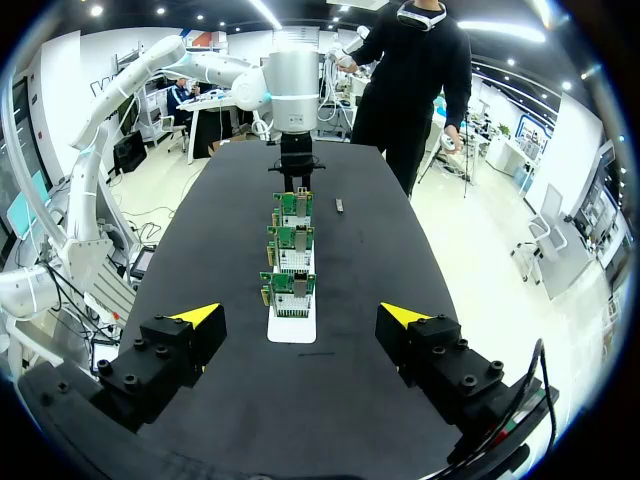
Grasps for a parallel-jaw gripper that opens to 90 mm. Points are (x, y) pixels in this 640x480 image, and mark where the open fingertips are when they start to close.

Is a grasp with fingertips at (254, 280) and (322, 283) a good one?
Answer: Yes

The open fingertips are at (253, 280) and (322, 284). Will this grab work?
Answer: Yes

